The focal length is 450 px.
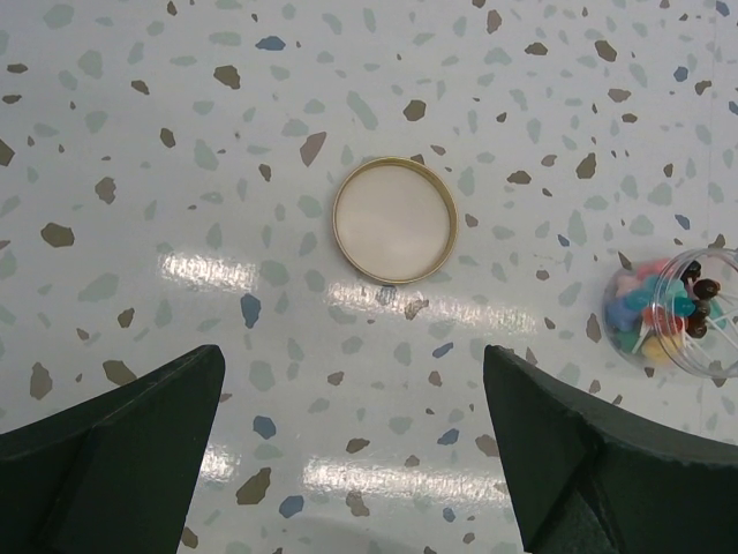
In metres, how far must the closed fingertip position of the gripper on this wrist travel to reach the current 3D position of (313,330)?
0.15

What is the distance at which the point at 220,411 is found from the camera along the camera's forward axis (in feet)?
0.90

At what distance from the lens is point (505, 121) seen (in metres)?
0.34

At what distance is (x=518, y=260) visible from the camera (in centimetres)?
32.4

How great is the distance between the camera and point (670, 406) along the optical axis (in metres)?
0.33

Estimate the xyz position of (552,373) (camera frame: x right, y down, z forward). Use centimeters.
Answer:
(12.5, 6.6, 31.8)

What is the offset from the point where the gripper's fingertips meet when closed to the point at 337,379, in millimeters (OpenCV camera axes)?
(-17, 39, 142)

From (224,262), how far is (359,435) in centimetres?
14.0

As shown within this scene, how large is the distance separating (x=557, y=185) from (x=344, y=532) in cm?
28.4

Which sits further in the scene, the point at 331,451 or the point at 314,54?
the point at 314,54

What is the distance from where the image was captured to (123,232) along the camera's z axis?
0.910 feet

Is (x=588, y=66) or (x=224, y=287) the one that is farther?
(x=588, y=66)

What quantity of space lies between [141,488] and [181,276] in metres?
0.20

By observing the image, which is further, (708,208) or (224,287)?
(708,208)

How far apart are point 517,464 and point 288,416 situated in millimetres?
195

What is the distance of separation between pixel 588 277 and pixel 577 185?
7.1cm

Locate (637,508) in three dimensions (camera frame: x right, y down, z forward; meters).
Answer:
(0.037, 0.032, 0.063)

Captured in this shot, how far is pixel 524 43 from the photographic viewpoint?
34.7cm

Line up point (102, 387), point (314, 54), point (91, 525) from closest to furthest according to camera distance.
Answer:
point (91, 525), point (102, 387), point (314, 54)

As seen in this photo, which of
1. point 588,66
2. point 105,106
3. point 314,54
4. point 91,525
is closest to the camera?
point 91,525

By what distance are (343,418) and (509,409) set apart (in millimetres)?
184

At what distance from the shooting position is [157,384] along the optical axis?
105mm

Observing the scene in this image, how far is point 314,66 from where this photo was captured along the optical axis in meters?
0.31

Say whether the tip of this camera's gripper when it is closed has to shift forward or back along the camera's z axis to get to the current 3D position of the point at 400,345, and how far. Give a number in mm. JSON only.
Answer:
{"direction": "forward", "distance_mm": 152}

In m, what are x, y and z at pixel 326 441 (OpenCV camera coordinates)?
(-0.031, 0.102, 0.284)

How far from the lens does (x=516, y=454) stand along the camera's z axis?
115 millimetres

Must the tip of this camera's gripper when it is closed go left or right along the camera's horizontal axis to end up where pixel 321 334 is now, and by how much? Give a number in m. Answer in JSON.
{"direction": "left", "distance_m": 0.028}
